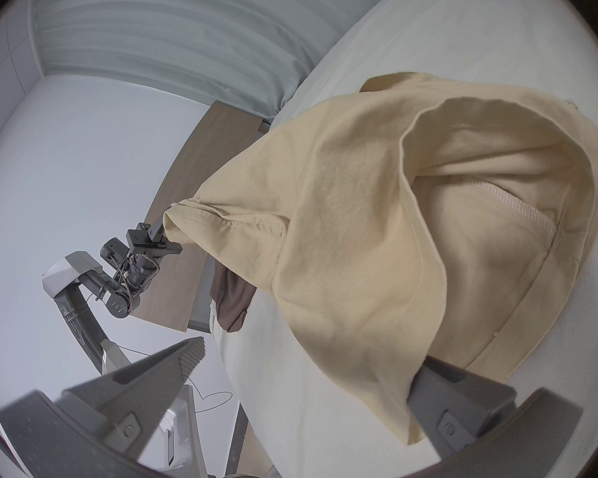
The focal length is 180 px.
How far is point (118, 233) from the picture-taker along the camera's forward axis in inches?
29.28

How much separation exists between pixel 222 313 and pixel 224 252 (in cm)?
32.8

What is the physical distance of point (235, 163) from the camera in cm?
21.9

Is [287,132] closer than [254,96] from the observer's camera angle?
Yes

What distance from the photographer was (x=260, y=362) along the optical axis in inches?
10.77

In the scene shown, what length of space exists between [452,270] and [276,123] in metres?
1.200

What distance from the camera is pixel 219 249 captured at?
22.0cm

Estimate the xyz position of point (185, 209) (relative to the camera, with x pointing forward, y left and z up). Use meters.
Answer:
(0.237, 0.164, 0.045)

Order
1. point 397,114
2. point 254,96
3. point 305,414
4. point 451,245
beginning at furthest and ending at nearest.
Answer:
point 254,96, point 305,414, point 451,245, point 397,114

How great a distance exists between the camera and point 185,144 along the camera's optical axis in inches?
37.33

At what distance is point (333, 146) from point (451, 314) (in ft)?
0.403

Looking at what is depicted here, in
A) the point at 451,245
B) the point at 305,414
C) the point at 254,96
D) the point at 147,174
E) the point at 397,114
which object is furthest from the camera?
the point at 254,96

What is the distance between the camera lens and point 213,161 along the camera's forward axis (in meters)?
1.017

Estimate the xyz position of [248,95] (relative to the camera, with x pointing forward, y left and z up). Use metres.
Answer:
(1.066, 0.338, 1.010)

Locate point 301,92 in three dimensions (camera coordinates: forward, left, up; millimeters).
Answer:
(831, -20, 776)

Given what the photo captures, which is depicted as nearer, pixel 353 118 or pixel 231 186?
pixel 353 118

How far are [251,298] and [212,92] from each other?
143.8 cm

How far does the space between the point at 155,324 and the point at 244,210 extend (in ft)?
3.242

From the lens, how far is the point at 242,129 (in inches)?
45.58

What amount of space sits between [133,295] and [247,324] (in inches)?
10.29

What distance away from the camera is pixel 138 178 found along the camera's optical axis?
0.846 m

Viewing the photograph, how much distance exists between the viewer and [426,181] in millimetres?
130

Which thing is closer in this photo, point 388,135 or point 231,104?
point 388,135
